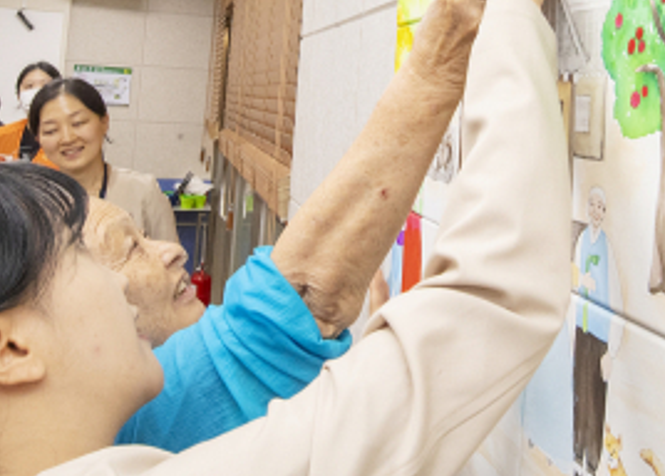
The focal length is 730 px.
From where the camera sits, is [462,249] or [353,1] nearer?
[462,249]

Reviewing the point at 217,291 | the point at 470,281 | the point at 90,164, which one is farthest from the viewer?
the point at 217,291

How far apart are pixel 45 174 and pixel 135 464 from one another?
0.36 meters

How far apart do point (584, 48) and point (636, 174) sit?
0.16m

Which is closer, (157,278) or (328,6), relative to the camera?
(157,278)

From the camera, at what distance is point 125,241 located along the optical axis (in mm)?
1014

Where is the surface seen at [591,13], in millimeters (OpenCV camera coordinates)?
(261, -236, 801)

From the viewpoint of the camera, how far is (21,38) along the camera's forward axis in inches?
229

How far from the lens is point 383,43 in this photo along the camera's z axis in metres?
1.43

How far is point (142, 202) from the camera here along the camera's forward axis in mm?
2450

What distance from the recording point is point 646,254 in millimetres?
727

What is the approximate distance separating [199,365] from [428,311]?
1.54 ft

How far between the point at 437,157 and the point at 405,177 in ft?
0.73

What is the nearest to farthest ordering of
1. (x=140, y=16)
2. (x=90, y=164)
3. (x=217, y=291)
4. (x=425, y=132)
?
(x=425, y=132), (x=90, y=164), (x=217, y=291), (x=140, y=16)

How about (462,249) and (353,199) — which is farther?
(353,199)

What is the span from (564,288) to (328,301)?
1.40ft

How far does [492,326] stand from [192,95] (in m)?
6.08

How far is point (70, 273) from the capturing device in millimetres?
755

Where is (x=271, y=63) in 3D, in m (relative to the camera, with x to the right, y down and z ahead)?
(-0.24, -0.68, 2.77)

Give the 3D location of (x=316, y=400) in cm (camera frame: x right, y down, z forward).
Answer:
(-2, 13, 63)

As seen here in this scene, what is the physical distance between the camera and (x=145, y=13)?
20.1 ft

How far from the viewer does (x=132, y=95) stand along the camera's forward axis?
6.22m

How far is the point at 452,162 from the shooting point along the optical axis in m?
1.10
